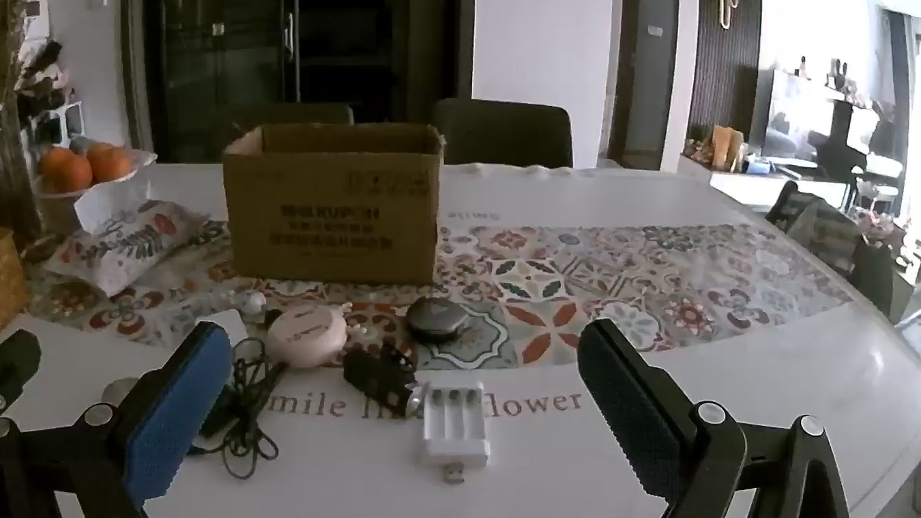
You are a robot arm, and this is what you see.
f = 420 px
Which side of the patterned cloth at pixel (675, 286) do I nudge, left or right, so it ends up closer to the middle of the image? Right.
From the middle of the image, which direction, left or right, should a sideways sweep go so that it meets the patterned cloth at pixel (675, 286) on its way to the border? Right.
